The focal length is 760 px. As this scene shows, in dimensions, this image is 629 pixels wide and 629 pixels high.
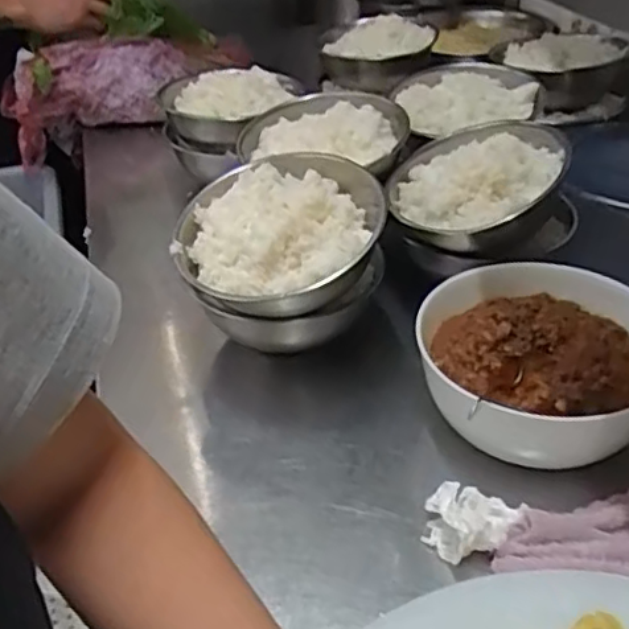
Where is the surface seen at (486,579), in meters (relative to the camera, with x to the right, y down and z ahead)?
(0.104, 0.159, 0.455)

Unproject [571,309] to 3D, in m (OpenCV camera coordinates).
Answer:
(0.210, -0.004, 0.611)

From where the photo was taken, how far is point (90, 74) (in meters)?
1.129

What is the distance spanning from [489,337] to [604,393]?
9.7 cm

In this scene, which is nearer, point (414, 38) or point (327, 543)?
point (327, 543)

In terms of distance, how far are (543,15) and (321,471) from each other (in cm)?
87.1

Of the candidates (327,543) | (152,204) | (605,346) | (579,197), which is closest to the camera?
(327,543)

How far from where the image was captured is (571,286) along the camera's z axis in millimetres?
609

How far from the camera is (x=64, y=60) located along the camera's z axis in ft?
3.701

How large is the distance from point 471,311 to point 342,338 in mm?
120

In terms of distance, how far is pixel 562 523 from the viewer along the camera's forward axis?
476 mm

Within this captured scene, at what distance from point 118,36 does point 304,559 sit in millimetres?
938

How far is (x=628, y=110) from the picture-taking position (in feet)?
2.951

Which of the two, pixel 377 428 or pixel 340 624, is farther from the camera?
pixel 377 428

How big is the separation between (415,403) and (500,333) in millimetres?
89

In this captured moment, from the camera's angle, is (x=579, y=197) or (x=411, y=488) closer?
(x=411, y=488)

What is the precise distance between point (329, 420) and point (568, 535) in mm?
208

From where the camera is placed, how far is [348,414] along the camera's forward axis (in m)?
0.613

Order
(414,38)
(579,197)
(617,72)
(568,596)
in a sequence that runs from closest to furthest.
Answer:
(568,596)
(579,197)
(617,72)
(414,38)

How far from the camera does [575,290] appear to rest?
607 mm

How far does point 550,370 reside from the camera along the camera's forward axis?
0.564 meters

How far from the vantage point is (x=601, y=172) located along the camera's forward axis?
0.786 metres

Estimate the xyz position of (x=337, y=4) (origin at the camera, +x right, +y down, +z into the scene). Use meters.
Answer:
(0.045, -0.607, 1.475)
